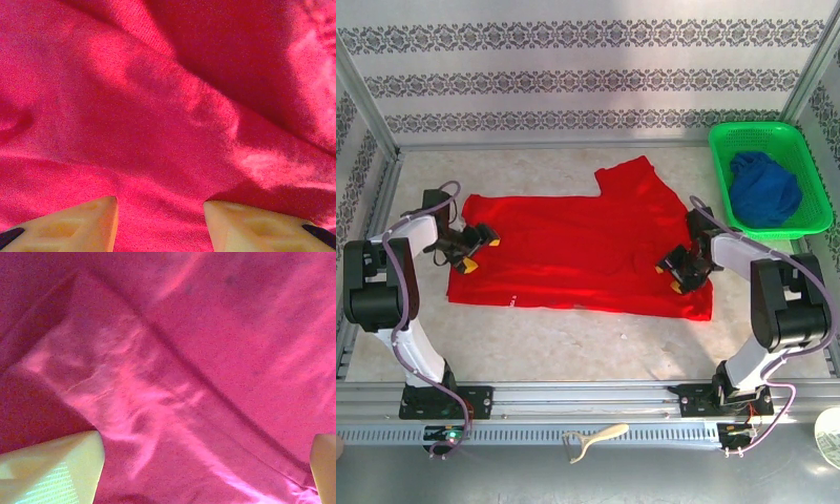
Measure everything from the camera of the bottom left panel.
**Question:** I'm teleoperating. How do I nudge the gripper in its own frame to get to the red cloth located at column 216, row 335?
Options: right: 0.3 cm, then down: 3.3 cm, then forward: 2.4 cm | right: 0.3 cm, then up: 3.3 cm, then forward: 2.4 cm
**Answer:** right: 0.3 cm, then up: 3.3 cm, then forward: 2.4 cm

